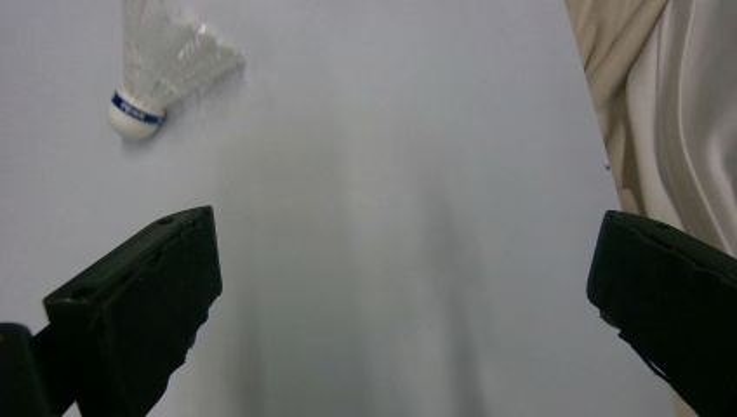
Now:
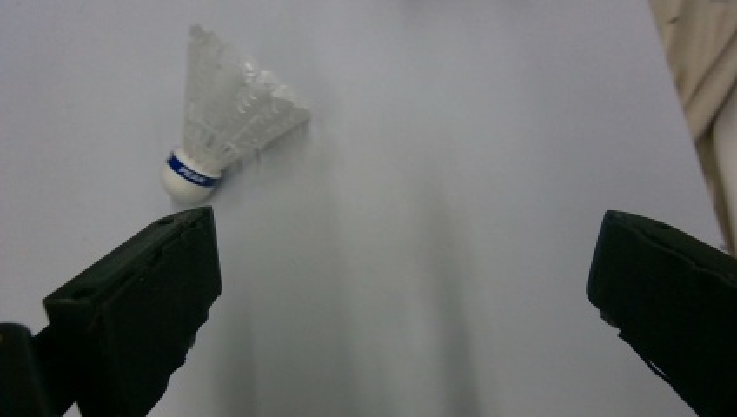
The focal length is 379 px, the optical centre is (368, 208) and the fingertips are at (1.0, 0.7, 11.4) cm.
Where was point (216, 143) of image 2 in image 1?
[161, 86]
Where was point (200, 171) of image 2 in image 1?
[141, 107]
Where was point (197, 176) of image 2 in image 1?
[137, 111]
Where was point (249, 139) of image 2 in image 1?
[191, 83]
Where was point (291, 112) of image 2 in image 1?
[230, 58]
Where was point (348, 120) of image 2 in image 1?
[279, 66]
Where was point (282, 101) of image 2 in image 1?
[224, 49]
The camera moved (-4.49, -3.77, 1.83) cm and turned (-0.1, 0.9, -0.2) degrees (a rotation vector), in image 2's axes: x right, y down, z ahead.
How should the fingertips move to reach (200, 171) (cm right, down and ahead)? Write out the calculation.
In image 1: (141, 107)
Lens distortion: small
With the camera's turn undone = (141, 107) rotated by (0.1, -0.9, 0.2) degrees = (133, 105)
Disparity in x = 133 - 200 = -67 px
Pixels from centre = 133 - 368 = -235 px
Depth = (focal length × move right - pixels from centre × move ahead) / disparity = (379 × (-4.49) - (-235) × 1.83) / (-67) = (-1701.71 - (-430.05)) / (-67) = -1271.66 / (-67) = 19.0 cm
Right of the camera = (x - centre x) × depth / focal length = (200 - 368) × 19.0 / 379 = -8.4 cm
Down from the camera = (y - centre y) × depth / focal length = (171 - 208) × 19.0 / 379 = -1.9 cm
Offset = (right, down, depth) - fingertips = (-8.4, -1.9, 19.0) - (1.0, 0.7, 11.4) = (-9.4, -2.6, 7.6) cm
Between the fingers? no
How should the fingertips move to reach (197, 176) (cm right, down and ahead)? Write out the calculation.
In image 1: (137, 111)
Lens distortion: small
With the camera's turn undone = (137, 111) rotated by (0.1, -0.9, 0.2) degrees = (129, 109)
Disparity in x = 129 - 197 = -68 px
Pixels from centre = 129 - 368 = -239 px
Depth = (focal length × move right - pixels from centre × move ahead) / disparity = (379 × (-4.49) - (-239) × 1.83) / (-68) = (-1701.71 - (-437.37)) / (-68) = -1264.34 / (-68) = 18.6 cm
Right of the camera = (x - centre x) × depth / focal length = (197 - 368) × 18.6 / 379 = -8.4 cm
Down from the camera = (y - centre y) × depth / focal length = (176 - 208) × 18.6 / 379 = -1.6 cm
Offset = (right, down, depth) - fingertips = (-8.4, -1.6, 18.6) - (1.0, 0.7, 11.4) = (-9.4, -2.3, 7.2) cm
Between the fingers? no
